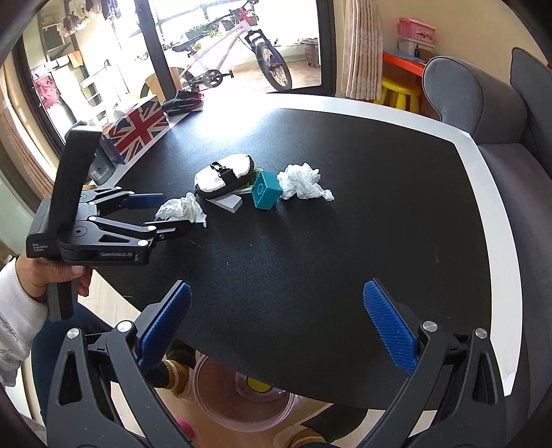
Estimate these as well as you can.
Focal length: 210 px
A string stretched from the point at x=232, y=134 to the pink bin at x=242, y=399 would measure 65 cm.
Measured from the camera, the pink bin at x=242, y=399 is 42 cm away.
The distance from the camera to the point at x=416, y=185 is 24 cm.
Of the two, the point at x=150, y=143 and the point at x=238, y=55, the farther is the point at x=238, y=55.
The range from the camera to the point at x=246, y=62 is 132 cm.
